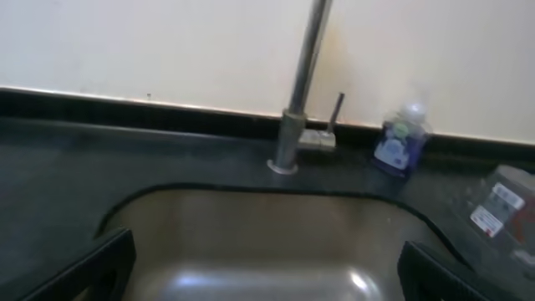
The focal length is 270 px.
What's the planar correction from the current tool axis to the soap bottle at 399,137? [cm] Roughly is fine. 21 cm to the right, then 11 cm down.
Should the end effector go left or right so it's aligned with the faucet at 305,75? Right.
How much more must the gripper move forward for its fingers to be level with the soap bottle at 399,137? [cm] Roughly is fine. 33 cm.
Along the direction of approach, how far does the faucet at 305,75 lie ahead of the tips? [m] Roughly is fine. 0.28 m.
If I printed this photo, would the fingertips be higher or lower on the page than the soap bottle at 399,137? Lower.
